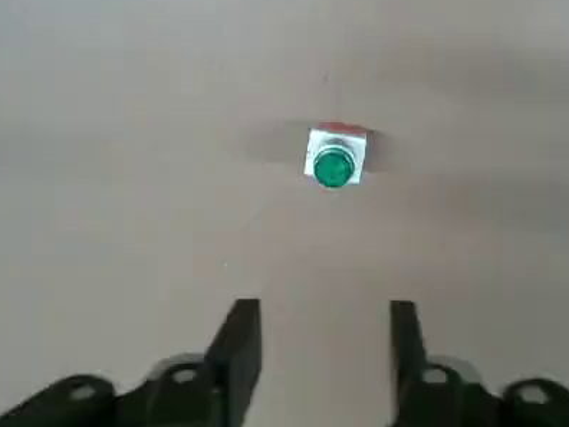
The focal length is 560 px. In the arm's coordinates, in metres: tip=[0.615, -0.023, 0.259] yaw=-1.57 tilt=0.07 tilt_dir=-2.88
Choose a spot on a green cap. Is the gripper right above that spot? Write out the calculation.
Green cap: pixel (335, 164)
Going straight down, the gripper lands at: (341, 173)
Gap right in the image ≈ -0.004 m
Gap up in the image ≈ 0.005 m
Image right, in the arm's axes = (cos(yaw), sin(yaw)) = (cos(-1.57), sin(-1.57)) = (0.001, -1.000)
Image up, in the arm's axes = (-sin(yaw), cos(yaw)) = (1.000, 0.001)
Move = gap right * image right + gap up * image up = -0.004 * (0.001, -1.000) + 0.005 * (1.000, 0.001) = (0.005, 0.004) m
Target = tip + move = (0.615, -0.023) + (0.005, 0.004) = (0.620, -0.019) m
Length of the move = sqrt(0.005^2 + 0.004^2) = 0.006 m
Lined up (within 0.02 m)? 0.006 < 0.02, so yes
